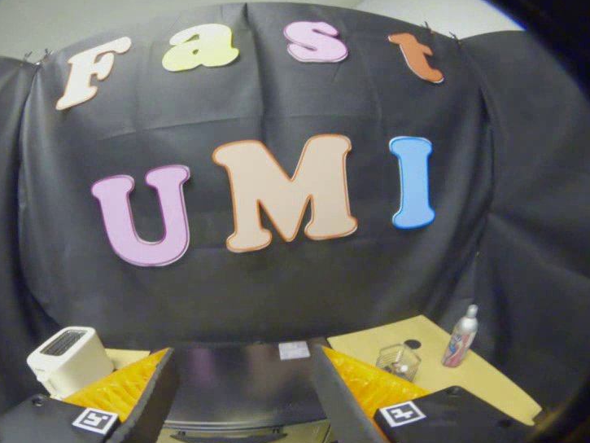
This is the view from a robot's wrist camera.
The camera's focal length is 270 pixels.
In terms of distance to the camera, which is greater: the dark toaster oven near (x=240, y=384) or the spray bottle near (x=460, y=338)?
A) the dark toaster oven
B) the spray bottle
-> B) the spray bottle
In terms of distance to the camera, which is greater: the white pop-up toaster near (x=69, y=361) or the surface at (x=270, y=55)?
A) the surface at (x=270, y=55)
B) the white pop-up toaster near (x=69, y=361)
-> A) the surface at (x=270, y=55)
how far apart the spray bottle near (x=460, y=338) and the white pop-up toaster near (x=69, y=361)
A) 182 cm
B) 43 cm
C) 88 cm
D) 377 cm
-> C) 88 cm
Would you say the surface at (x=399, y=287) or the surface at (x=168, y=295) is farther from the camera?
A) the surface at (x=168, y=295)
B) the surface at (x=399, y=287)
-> B) the surface at (x=399, y=287)
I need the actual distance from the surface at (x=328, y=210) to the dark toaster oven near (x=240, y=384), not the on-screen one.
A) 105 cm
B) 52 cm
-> B) 52 cm
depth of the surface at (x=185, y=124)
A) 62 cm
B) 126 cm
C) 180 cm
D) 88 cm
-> A) 62 cm
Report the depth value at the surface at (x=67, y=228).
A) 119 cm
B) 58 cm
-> B) 58 cm
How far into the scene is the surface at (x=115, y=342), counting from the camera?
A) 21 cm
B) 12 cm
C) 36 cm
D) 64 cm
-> D) 64 cm
